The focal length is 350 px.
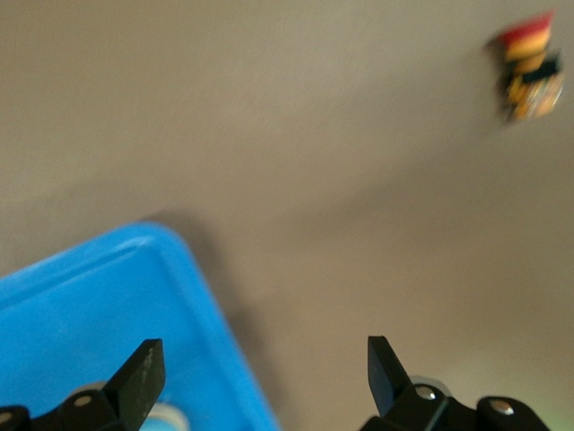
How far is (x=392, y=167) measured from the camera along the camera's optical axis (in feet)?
1.01

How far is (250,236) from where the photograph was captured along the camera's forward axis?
29.3cm

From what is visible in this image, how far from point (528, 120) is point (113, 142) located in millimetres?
370

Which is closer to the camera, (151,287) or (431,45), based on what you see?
(151,287)

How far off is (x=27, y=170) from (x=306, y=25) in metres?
0.24

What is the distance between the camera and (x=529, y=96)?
300 millimetres

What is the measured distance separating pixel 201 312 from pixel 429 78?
27.3cm

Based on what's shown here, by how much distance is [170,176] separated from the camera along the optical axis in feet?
0.90

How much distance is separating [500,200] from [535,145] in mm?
63

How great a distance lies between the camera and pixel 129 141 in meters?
0.26

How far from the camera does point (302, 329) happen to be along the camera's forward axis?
1.037ft

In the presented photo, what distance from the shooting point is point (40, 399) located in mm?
270

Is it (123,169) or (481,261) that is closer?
(123,169)

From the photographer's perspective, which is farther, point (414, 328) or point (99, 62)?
point (414, 328)

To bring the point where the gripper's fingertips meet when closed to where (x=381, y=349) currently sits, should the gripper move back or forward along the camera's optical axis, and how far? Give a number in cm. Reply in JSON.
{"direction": "back", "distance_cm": 3.0}

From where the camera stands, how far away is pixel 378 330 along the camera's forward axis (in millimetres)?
332

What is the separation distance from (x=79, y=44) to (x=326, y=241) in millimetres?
243

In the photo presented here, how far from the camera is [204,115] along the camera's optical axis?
27.2cm

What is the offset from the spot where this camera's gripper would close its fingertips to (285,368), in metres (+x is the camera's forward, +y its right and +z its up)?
(0.155, 0.007, -0.080)

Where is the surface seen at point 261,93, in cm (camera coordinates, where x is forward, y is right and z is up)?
(27.8, -2.2, 9.9)

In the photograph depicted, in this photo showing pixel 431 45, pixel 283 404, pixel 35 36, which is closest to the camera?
pixel 35 36

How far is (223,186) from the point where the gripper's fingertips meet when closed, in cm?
15.2

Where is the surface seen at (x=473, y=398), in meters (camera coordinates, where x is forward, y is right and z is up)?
(0.369, 0.198, -0.194)

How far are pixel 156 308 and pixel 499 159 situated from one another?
13.32 inches

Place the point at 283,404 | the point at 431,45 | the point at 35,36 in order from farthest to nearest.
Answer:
the point at 283,404 > the point at 431,45 > the point at 35,36

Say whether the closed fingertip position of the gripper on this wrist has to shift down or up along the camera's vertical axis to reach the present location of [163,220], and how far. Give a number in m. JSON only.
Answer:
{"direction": "up", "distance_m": 0.057}

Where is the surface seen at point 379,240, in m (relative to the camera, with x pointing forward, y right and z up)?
(0.318, 0.083, -0.021)
